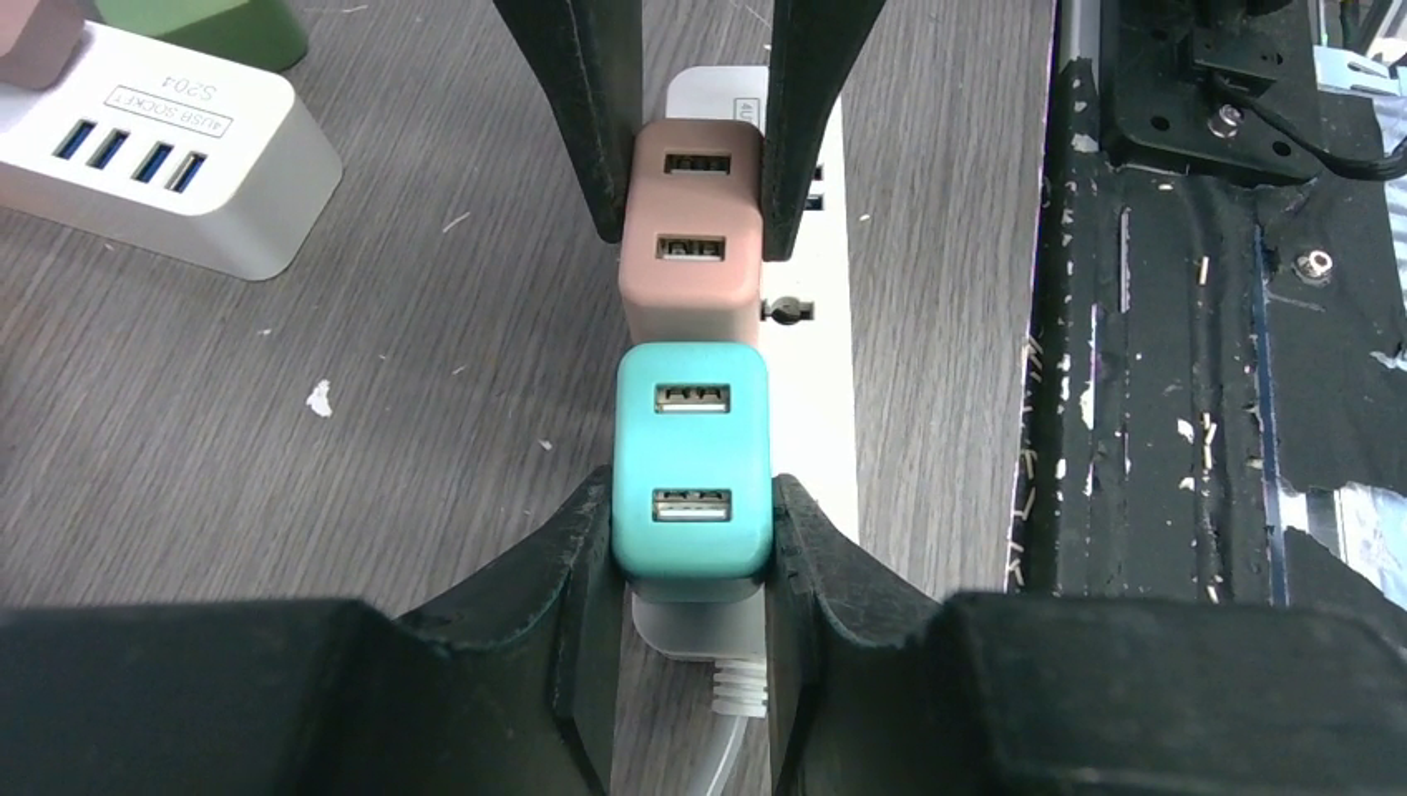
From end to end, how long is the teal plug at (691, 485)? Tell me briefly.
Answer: Somewhere around 4.3 centimeters.
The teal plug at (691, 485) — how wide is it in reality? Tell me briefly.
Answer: Best guess: 2.5 centimeters.
